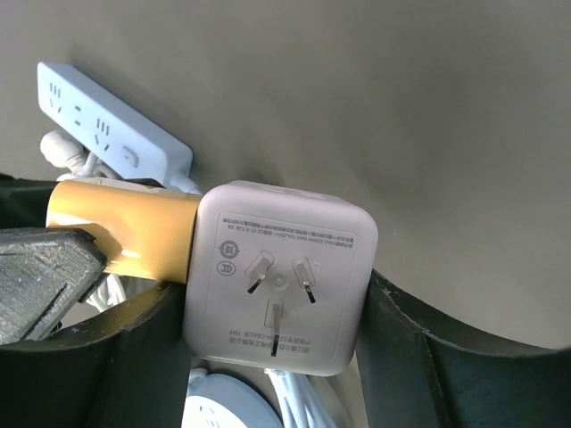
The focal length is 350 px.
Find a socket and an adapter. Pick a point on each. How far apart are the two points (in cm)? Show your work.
Socket: pixel (136, 147), depth: about 25.3 cm
Adapter: pixel (282, 259), depth: about 10.6 cm
Gap across the image: about 12.5 cm
Depth gap = 25.3 - 10.6 = 14.7 cm
Total distance = sqrt(gap across the image^2 + depth gap^2) = sqrt(12.5^2 + 14.7^2) = 19.3 cm
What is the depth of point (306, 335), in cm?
10.8
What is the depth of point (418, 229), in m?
0.185
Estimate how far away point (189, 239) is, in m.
0.106
